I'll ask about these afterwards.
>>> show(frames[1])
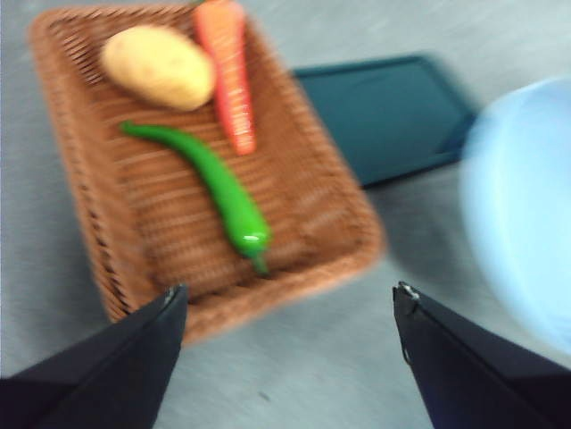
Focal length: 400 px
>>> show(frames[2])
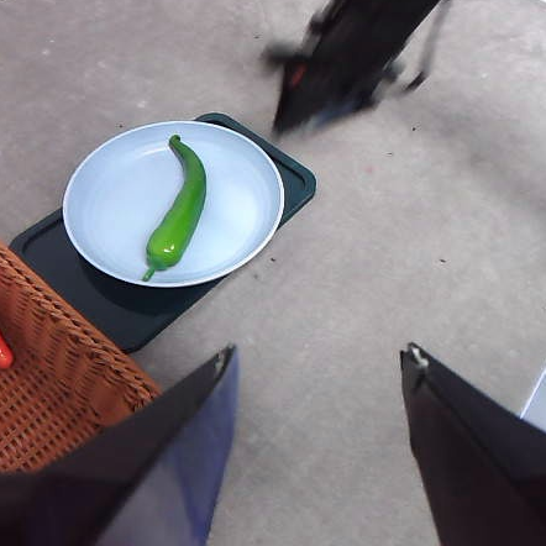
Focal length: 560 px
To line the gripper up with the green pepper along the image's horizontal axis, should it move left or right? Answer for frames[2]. left
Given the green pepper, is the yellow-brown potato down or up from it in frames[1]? up
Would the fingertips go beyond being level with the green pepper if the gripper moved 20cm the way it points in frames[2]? No
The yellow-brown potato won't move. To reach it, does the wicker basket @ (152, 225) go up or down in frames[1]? up
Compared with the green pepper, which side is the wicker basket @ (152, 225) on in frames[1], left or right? left
